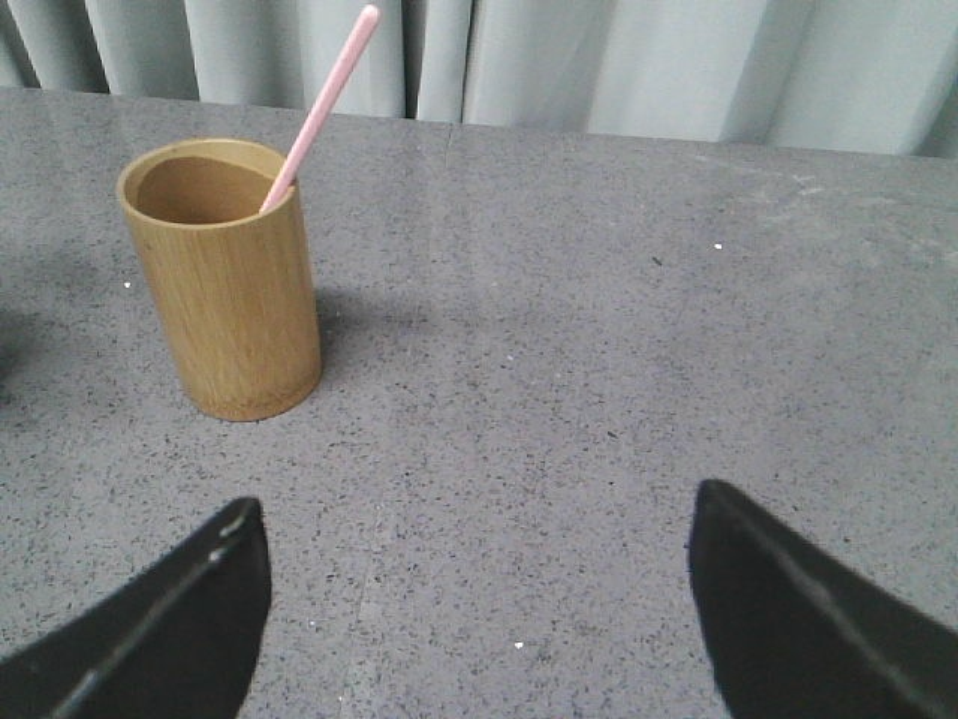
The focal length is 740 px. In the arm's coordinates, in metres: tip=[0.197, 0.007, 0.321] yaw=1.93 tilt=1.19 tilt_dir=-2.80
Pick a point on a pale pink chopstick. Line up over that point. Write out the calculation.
Pale pink chopstick: at (315, 120)
Where the gripper would land: below the image
Offset right in the image ≈ -0.071 m
Offset up in the image ≈ 0.240 m
Image right, in the arm's axes = (cos(yaw), sin(yaw)) = (cos(1.93), sin(1.93)) = (-0.352, 0.936)
Image up, in the arm's axes = (-sin(yaw), cos(yaw)) = (-0.936, -0.352)
Move = offset right × image right + offset up × image up = -0.071 × (-0.352, 0.936) + 0.240 × (-0.936, -0.352) = (-0.200, -0.151) m
Target = tip + move = (0.197, 0.007) + (-0.200, -0.151) = (-0.003, -0.144) m
Distance to move = √((-0.200)² + (-0.151)²) = 0.251 m
Lined up before moving (within 0.02 m)? 0.251 ≥ 0.02, so no
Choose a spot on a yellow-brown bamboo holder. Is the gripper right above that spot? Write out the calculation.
Yellow-brown bamboo holder: at (228, 273)
Where the gripper would land: below the image
Offset right in the image ≈ -0.113 m
Offset up in the image ≈ 0.204 m
Image right, in the arm's axes = (cos(yaw), sin(yaw)) = (cos(1.93), sin(1.93)) = (-0.352, 0.936)
Image up, in the arm's axes = (-sin(yaw), cos(yaw)) = (-0.936, -0.352)
Move = offset right × image right + offset up × image up = -0.113 × (-0.352, 0.936) + 0.204 × (-0.936, -0.352) = (-0.151, -0.178) m
Target = tip + move = (0.197, 0.007) + (-0.151, -0.178) = (0.046, -0.171) m
Distance to move = √((-0.151)² + (-0.178)²) = 0.233 m
Lined up (within 0.02 m)? 0.233 ≥ 0.02, so no
